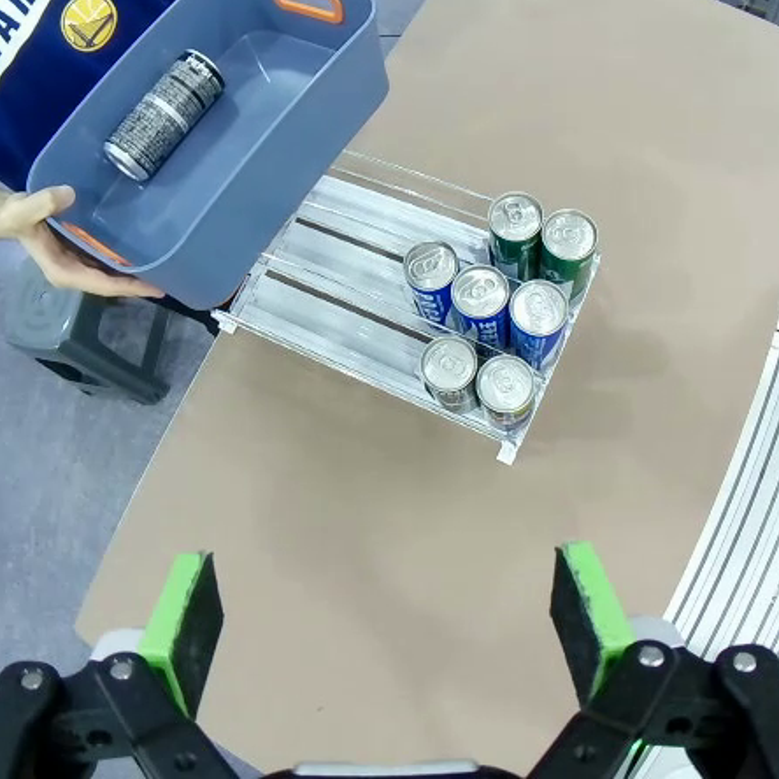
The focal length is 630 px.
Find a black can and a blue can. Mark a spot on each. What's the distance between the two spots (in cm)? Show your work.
Black can: pixel (144, 139), depth ≈ 48.9 cm
Blue can: pixel (479, 295), depth ≈ 55.1 cm
Difference across the image ≈ 31.6 cm
Depth difference = 55.1 - 48.9 = 6.2 cm
Total distance = √(difference across the image² + depth difference²) = √(31.6² + 6.2²) = 32.2 cm
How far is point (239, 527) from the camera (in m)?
0.68
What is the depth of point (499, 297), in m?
0.55
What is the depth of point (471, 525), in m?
0.64
